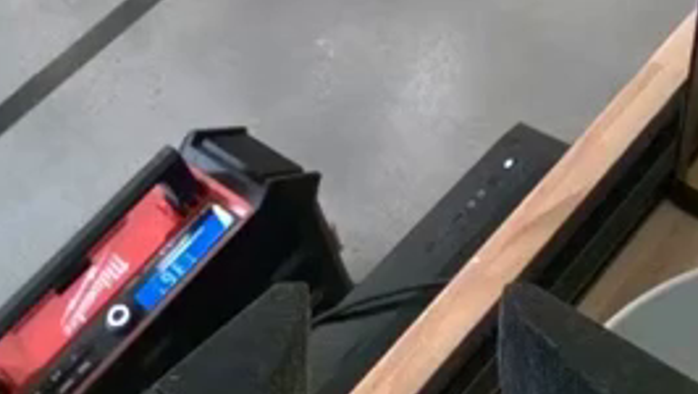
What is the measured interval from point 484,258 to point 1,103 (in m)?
1.58

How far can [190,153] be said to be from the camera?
977 millimetres

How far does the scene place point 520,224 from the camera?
343mm

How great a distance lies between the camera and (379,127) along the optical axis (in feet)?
4.87

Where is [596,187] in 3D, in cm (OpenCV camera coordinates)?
(9.7, -0.4, 33.5)

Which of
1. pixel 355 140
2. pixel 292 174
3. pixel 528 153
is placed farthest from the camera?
pixel 355 140

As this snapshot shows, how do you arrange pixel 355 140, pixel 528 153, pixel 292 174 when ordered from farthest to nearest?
pixel 355 140 → pixel 292 174 → pixel 528 153

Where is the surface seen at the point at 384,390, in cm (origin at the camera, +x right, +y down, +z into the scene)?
(1.3, 7.1, 31.5)

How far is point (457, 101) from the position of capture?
148.1 cm

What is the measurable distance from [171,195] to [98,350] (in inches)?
7.48

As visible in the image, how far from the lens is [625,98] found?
1.196 ft

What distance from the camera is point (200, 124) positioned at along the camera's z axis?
1573mm

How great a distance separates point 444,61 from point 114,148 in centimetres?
63.2

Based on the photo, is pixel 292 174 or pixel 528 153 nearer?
pixel 528 153

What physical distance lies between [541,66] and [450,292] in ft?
3.99

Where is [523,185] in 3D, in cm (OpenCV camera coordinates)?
(15.9, -1.1, 78.1)

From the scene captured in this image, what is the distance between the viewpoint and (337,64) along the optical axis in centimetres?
158.7

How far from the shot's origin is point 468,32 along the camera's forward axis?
1562 millimetres

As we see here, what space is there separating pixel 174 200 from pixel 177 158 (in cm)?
5.0

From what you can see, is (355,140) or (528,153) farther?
(355,140)

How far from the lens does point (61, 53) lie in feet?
5.77

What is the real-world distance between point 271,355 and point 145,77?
65.15 inches
